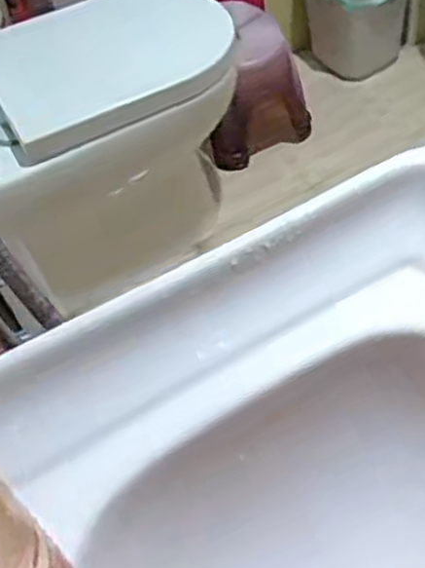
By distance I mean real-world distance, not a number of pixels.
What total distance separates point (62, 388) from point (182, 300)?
87 millimetres

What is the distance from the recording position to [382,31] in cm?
190.9

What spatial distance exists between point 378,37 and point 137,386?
1.698 m

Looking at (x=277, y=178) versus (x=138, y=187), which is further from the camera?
(x=277, y=178)

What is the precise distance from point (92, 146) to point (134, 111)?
0.304ft

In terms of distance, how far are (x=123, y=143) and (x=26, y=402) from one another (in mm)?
893

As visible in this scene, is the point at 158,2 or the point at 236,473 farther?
the point at 158,2

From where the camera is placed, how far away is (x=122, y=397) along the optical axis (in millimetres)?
452

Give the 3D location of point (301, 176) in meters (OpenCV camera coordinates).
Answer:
(0.223, -0.266, 1.770)

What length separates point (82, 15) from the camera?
135.2 centimetres

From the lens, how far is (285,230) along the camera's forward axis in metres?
0.475

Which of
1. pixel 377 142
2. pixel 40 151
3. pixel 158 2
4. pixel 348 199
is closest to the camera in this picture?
pixel 348 199

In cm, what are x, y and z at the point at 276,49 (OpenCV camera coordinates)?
(14.5, -53.3, 159.2)

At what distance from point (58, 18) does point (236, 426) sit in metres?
1.115

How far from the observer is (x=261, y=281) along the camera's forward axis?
473mm

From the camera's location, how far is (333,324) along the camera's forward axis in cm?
47.4

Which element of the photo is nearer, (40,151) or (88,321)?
(88,321)

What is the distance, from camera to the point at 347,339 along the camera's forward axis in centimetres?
46.7

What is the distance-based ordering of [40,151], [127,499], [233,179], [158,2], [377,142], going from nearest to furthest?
[127,499], [40,151], [158,2], [233,179], [377,142]

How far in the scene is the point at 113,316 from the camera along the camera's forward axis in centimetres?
44.9

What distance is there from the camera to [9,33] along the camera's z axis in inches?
52.43

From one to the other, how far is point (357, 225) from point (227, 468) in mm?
177

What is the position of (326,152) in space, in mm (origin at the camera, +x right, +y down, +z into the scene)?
(288, -331, 1786)
